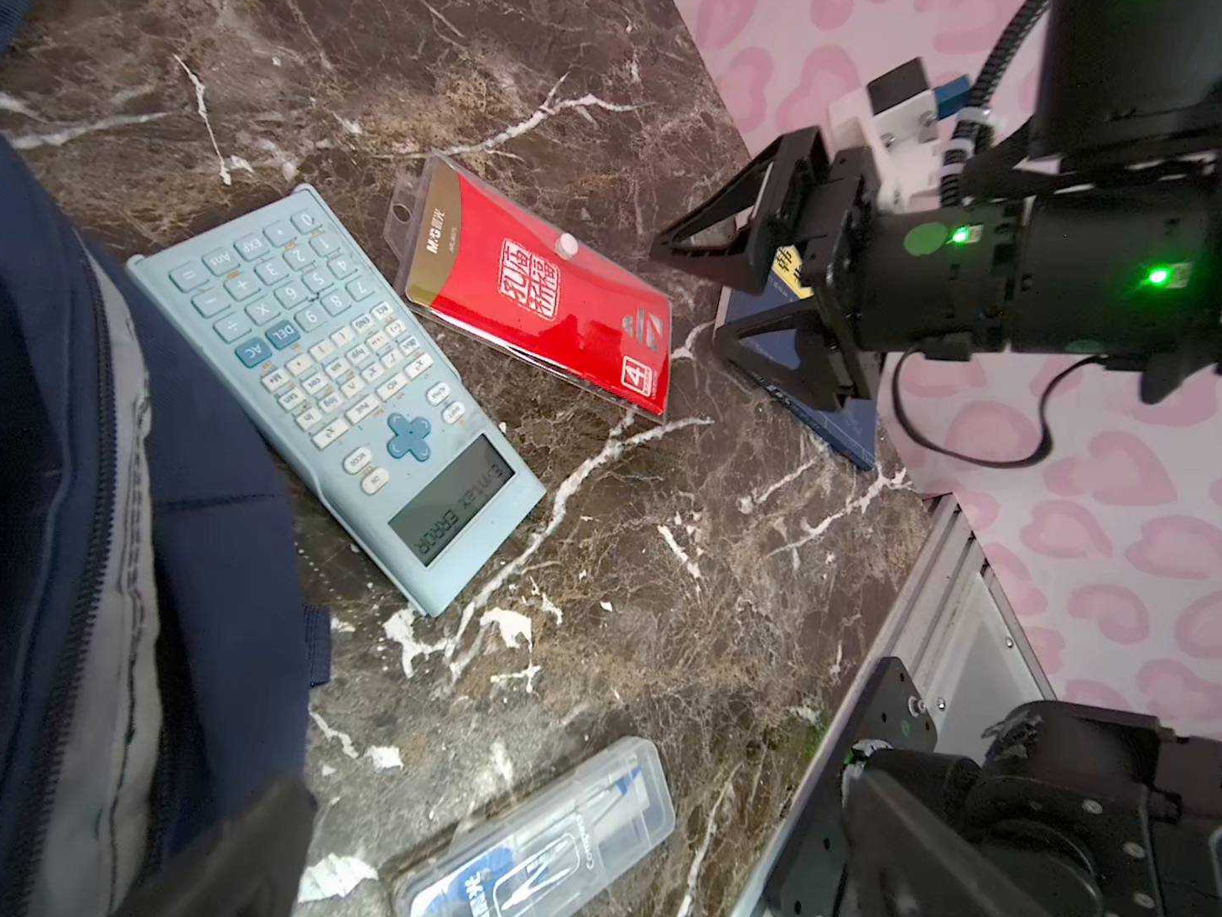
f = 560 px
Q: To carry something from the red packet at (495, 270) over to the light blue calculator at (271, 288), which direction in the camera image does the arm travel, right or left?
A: left
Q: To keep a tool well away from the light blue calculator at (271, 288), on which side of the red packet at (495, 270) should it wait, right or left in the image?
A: right
